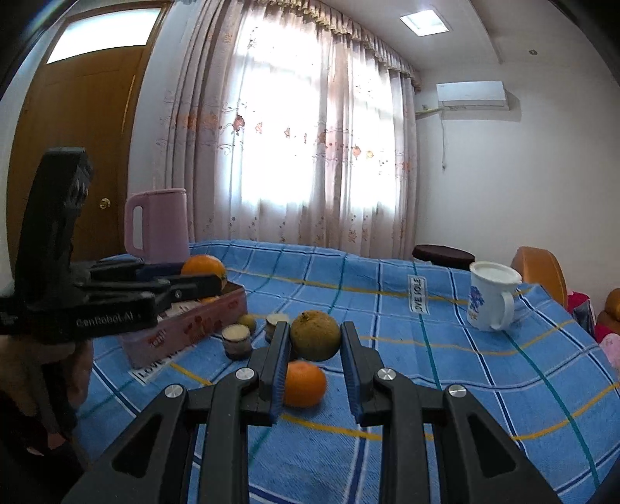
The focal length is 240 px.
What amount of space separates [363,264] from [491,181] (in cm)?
227.9

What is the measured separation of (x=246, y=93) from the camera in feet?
3.54

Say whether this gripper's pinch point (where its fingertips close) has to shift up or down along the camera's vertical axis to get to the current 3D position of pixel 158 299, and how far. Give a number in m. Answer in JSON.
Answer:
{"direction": "up", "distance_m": 0.018}

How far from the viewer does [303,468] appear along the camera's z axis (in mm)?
125

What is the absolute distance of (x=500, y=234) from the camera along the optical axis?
5.872ft

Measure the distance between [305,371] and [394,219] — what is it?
2.21 metres

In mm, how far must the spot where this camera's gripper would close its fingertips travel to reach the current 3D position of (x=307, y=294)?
322

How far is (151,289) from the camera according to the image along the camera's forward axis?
11.8 centimetres

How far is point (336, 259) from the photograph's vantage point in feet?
1.68

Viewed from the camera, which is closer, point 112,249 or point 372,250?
point 112,249

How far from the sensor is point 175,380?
0.20m

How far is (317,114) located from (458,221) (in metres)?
1.76

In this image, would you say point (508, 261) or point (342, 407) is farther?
point (508, 261)

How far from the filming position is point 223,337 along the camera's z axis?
24.9 cm

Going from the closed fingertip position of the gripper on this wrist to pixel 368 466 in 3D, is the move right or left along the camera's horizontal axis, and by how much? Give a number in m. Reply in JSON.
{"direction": "right", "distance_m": 0.040}

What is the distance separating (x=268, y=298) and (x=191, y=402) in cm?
36.2

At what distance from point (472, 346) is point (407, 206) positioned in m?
2.29

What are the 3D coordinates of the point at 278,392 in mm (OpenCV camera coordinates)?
(-12, 45, 77)

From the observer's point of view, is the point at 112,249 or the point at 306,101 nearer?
the point at 112,249

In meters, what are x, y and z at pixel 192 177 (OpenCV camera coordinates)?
(-0.614, -0.458, 1.043)

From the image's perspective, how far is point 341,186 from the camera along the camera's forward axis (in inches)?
66.32

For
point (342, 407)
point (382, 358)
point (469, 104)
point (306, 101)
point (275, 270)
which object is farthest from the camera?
point (469, 104)

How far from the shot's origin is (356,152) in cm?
172.4

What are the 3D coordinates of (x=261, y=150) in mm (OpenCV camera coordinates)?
(-296, -681, 1248)

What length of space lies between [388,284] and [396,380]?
1.302ft

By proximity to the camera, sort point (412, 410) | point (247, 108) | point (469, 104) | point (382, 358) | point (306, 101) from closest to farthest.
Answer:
point (412, 410) < point (382, 358) < point (247, 108) < point (306, 101) < point (469, 104)

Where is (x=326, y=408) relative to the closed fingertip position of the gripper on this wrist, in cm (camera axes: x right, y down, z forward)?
(1.2, 9.2, 6.0)
